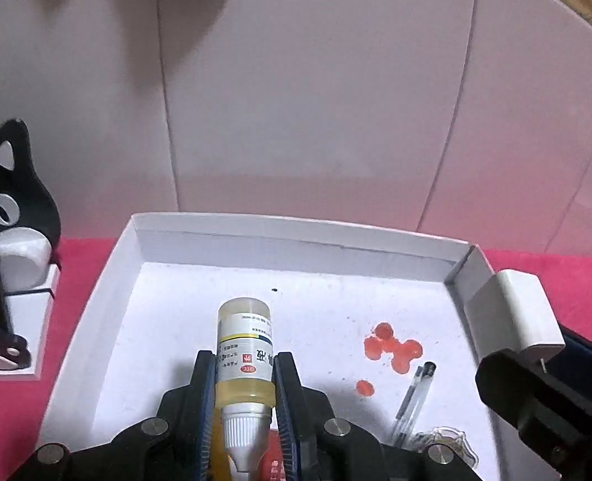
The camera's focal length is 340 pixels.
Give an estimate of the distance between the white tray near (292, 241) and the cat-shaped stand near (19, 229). Around 18.8cm
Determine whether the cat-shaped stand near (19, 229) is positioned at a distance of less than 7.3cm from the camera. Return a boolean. False
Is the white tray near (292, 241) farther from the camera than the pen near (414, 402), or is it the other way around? The white tray
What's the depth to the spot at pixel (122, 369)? Around 16.6cm
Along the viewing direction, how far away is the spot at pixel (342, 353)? Around 19.8cm
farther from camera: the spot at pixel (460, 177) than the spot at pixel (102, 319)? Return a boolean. True
